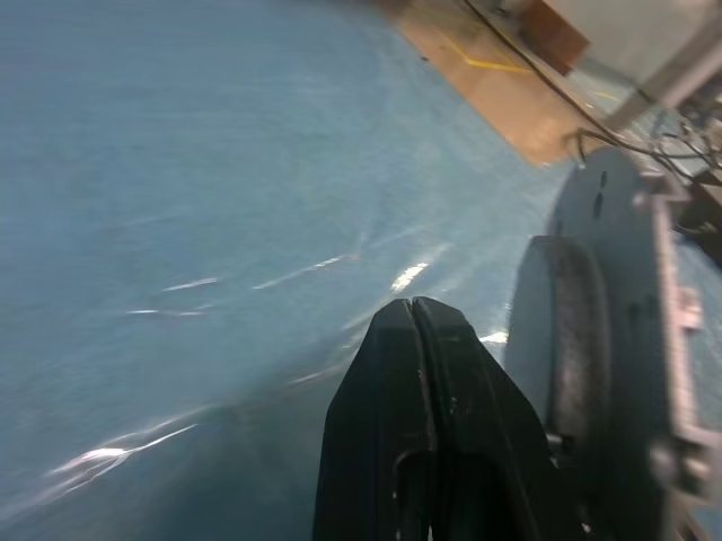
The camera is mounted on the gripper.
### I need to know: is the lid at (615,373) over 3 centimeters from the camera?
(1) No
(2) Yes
2

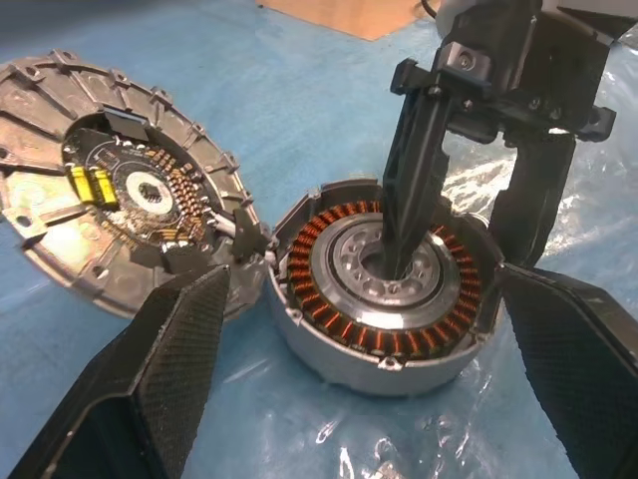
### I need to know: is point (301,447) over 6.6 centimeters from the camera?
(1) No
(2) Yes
2

